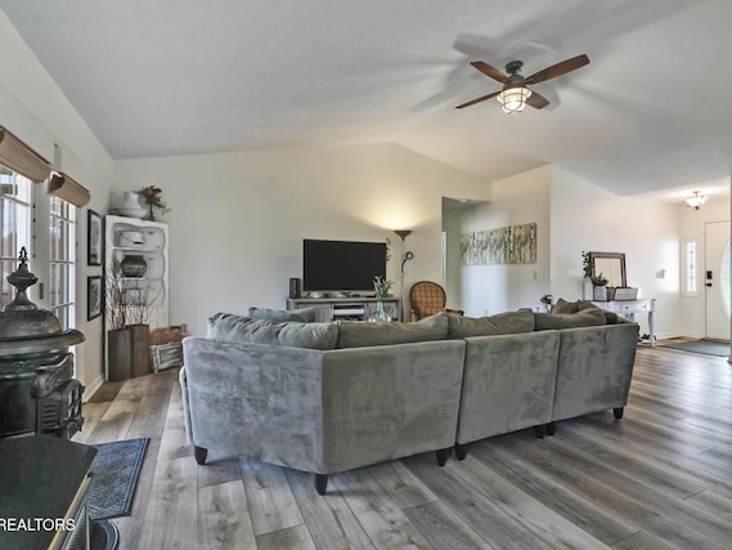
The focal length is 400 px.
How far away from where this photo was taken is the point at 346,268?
562cm

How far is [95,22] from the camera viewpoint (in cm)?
214

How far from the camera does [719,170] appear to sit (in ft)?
16.0

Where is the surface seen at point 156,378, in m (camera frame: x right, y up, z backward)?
(-2.22, -1.09, -4.29)

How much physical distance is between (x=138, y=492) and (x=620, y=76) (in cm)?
473

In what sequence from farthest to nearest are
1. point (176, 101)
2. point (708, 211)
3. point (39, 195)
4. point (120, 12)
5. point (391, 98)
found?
point (708, 211), point (391, 98), point (176, 101), point (39, 195), point (120, 12)

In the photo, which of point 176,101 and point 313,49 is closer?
point 313,49

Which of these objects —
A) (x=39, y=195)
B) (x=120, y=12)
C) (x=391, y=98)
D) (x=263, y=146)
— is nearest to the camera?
(x=120, y=12)

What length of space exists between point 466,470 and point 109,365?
145 inches

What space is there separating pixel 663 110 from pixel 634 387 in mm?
2730

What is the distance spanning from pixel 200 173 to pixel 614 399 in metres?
5.09

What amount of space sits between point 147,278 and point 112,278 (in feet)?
1.56

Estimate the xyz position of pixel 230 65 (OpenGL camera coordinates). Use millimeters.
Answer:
(-955, 1482, -2851)

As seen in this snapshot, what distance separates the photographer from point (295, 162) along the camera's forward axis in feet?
18.6

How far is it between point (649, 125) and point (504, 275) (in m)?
3.02

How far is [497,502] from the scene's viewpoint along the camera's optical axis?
1987 mm

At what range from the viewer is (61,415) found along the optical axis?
5.30 ft

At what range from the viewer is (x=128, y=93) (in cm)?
302

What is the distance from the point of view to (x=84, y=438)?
8.94 feet

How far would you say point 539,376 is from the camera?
2671 millimetres

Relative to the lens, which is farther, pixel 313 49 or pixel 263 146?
pixel 263 146

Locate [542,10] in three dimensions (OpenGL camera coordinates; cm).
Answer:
(121, 181, -274)

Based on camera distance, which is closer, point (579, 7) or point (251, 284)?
point (579, 7)
